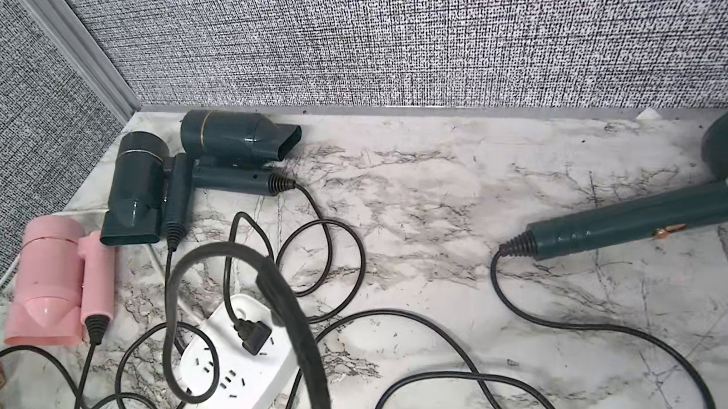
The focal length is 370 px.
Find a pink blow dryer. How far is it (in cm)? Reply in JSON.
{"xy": [65, 277], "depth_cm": 45.1}
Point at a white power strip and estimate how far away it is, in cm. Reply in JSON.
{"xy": [254, 377], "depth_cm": 34.2}
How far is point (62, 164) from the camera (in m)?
0.67
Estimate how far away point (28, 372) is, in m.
0.45
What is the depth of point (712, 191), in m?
0.31
